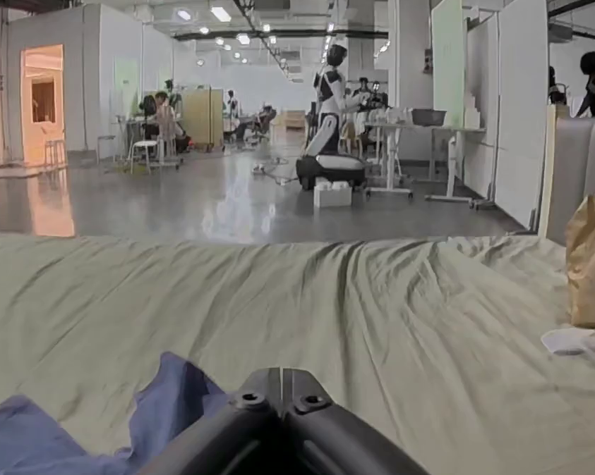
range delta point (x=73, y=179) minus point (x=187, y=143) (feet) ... -6
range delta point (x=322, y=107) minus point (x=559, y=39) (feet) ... -9
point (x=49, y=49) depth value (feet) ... 20
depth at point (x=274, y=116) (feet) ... 23
